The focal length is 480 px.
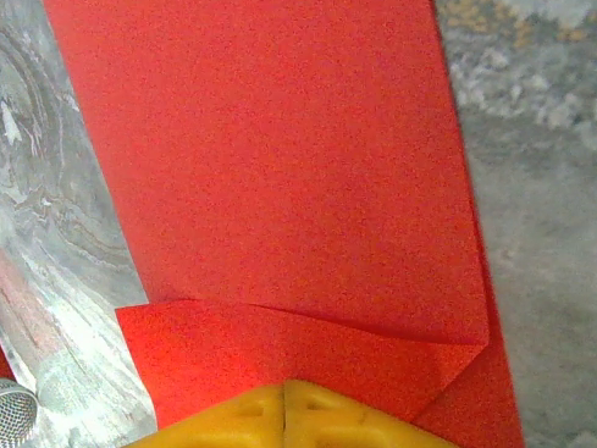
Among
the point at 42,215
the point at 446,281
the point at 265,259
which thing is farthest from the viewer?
the point at 42,215

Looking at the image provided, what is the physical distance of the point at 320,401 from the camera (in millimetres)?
82

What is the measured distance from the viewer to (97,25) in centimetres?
10.7

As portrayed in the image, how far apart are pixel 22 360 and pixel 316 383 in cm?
36.2

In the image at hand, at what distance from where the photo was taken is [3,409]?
13.50 inches

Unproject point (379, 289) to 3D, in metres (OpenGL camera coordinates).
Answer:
(0.012, -0.010, -0.070)

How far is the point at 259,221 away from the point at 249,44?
30mm

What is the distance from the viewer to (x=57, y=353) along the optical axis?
0.253 meters

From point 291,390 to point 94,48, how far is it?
0.293 feet

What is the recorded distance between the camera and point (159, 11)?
0.087 meters

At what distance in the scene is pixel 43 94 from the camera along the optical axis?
0.493ft

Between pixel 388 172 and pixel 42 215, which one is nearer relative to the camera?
pixel 388 172

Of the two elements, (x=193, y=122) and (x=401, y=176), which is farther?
(x=193, y=122)

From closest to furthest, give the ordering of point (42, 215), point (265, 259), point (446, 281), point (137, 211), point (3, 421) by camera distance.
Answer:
1. point (446, 281)
2. point (265, 259)
3. point (137, 211)
4. point (42, 215)
5. point (3, 421)

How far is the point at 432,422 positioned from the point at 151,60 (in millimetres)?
83

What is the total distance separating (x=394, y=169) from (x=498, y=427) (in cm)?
3.6

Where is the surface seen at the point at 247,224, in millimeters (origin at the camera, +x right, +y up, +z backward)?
(-10, 0, -88)

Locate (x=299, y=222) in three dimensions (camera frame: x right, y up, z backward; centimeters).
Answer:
(0.0, 0.0, -7.8)

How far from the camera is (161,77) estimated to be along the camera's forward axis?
0.307ft

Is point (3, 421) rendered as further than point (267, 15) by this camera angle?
Yes

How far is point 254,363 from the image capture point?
0.331ft

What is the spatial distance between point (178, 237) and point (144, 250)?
0.83 inches

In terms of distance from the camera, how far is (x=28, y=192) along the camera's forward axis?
0.199 meters
